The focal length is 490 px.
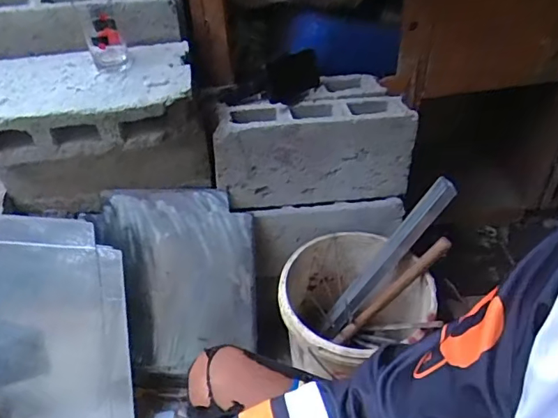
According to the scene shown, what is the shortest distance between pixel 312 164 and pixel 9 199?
2.035 feet

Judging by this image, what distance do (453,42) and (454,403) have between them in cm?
105.2

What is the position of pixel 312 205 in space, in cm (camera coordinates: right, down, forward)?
(7.4, -0.8, 107.6)

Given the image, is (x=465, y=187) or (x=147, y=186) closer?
(x=147, y=186)

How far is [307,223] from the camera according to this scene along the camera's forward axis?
1096mm

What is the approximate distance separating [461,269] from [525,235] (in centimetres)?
24.9

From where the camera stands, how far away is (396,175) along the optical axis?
1066mm

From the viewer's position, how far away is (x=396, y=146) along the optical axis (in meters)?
1.015

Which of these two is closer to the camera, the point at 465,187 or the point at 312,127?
the point at 312,127

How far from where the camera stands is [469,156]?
1445 mm

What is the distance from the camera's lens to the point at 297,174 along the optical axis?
40.21 inches

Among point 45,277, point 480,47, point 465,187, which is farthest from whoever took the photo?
point 465,187

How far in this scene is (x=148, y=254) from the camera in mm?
1045

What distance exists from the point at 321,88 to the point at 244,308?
0.523m

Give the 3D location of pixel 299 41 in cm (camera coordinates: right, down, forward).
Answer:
(4.6, -37.7, 110.7)

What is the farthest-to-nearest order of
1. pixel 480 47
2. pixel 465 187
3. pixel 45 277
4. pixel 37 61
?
pixel 465 187 > pixel 480 47 > pixel 45 277 > pixel 37 61

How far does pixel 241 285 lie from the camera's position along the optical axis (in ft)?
3.559

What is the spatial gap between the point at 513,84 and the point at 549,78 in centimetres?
10.2

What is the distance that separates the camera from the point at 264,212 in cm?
106.3

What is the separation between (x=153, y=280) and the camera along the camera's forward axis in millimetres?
1073

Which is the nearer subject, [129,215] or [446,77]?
[129,215]

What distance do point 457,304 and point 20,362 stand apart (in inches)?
39.12

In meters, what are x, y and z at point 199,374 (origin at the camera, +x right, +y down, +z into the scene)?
(-0.097, 0.200, 0.596)
